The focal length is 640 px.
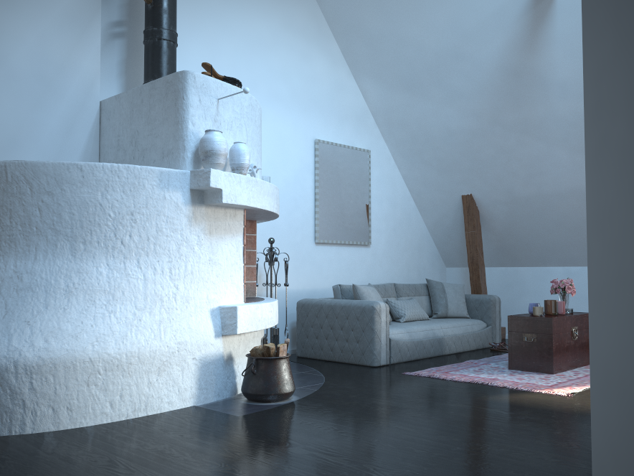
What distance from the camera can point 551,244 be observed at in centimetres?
783

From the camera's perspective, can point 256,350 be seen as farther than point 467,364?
No

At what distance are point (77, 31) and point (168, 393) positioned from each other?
3.02 meters

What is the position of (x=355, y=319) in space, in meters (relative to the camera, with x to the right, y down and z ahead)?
(0.37, 0.78, 6.09)

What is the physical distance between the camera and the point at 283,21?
7.04 m

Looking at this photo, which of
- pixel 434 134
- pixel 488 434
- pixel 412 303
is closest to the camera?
pixel 488 434

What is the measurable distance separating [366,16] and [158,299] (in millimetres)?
4496

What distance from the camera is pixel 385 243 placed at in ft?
26.8

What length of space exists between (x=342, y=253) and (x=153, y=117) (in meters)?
3.43

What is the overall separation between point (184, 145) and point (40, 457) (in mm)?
2221

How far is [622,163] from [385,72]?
6998mm

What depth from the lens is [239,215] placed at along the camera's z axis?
4.77 metres

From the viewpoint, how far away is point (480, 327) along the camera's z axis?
7378mm

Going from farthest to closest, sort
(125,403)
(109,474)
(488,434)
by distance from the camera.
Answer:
(125,403)
(488,434)
(109,474)

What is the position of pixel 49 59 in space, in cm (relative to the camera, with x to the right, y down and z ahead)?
(-208, -139, 497)

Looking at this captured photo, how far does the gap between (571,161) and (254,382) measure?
4.49 metres

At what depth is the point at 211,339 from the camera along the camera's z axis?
4428mm

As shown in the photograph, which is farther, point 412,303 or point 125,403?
point 412,303

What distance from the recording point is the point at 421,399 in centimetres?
444

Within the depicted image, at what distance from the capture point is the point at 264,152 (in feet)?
22.2

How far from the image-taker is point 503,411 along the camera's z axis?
4.05 metres

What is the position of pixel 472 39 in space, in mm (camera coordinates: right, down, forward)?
(1632, -2071, 6657)

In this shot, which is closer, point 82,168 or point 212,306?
point 82,168
